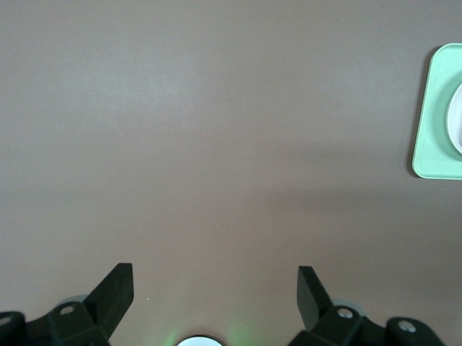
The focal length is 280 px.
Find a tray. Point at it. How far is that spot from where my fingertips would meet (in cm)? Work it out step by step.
Where the fingertips would meet: at (215, 281), depth: about 16.4 cm
Tray: at (434, 155), depth: about 58.1 cm
Ahead = object depth - fingertip depth = 58.1 - 16.4 = 41.7 cm
Right of the fingertips: about 43.2 cm
Down from the fingertips: about -10.6 cm
Straight-line distance = sqrt(ahead^2 + right^2 + down^2) = sqrt(41.7^2 + 43.2^2 + (-10.6)^2) = 61.0 cm
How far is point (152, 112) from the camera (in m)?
0.578
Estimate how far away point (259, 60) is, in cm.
55.4
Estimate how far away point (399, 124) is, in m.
0.575
